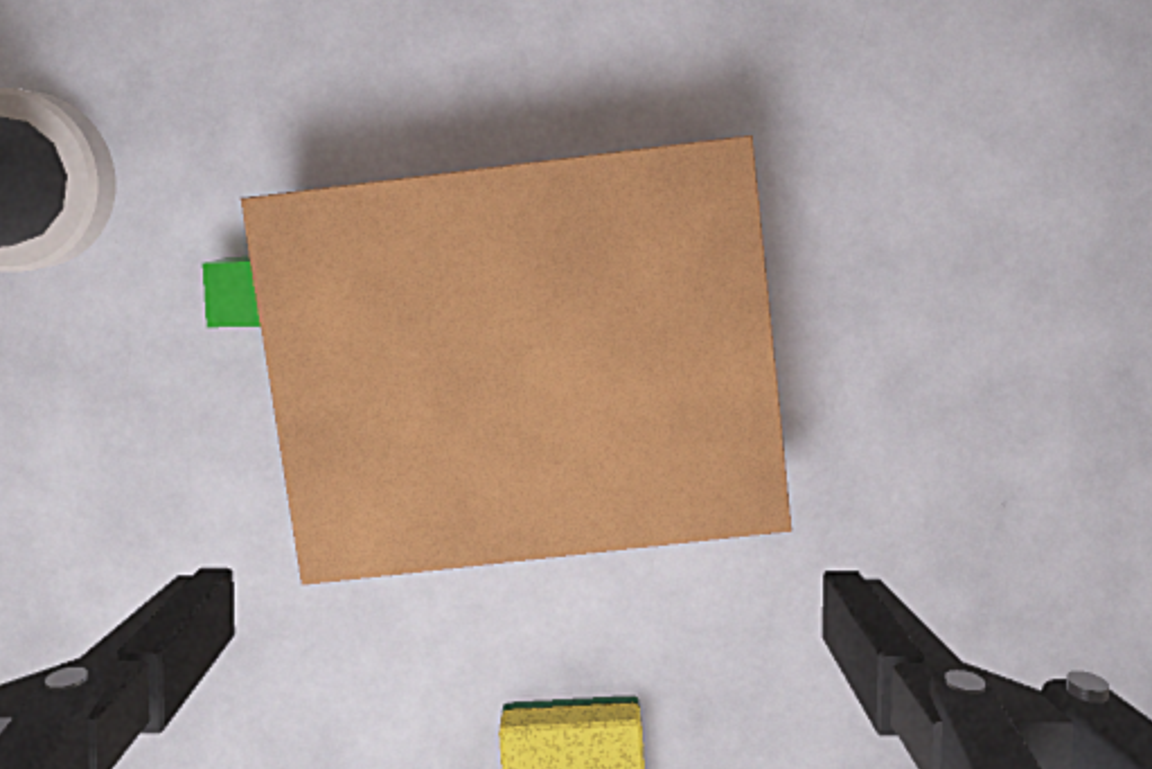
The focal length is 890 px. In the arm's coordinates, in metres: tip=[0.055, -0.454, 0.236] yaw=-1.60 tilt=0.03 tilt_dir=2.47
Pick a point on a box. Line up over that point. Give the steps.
Box: pixel (521, 361)
Spot straight below the gripper: (560, 337)
Error right in the image ≈ -0.017 m
Error up in the image ≈ -0.011 m
Image right, in the arm's axes = (cos(yaw), sin(yaw)) = (cos(-1.60), sin(-1.60)) = (-0.029, -1.000)
Image up, in the arm's axes = (-sin(yaw), cos(yaw)) = (1.000, -0.029)
Move = error right · image right + error up · image up = -0.017 · (-0.029, -1.000) + (-0.011) · (1.000, -0.029) = (-0.011, 0.017) m
New position = tip + move = (0.055, -0.454) + (-0.011, 0.017) = (0.044, -0.437) m
Length of the move = √((-0.011)² + 0.017²) = 0.02025 m
Lined up before the move (within 0.02 m)? 0.02025 ≥ 0.02, so no
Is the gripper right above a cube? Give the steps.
Cube: pixel (231, 294)
Spot straight below the gripper: (560, 337)
Error right in the image ≈ -0.157 m
Error up in the image ≈ 0.011 m
Image right, in the arm's axes = (cos(yaw), sin(yaw)) = (cos(-1.60), sin(-1.60)) = (-0.029, -1.000)
Image up, in the arm's axes = (-sin(yaw), cos(yaw)) = (1.000, -0.029)
Move = error right · image right + error up · image up = -0.157 · (-0.029, -1.000) + 0.011 · (1.000, -0.029) = (0.016, 0.157) m
New position = tip + move = (0.055, -0.454) + (0.016, 0.157) = (0.071, -0.297) m
Length of the move = √(0.016² + 0.157²) = 0.158 m
Lined up (within 0.02 m)? 0.158 ≥ 0.02, so no
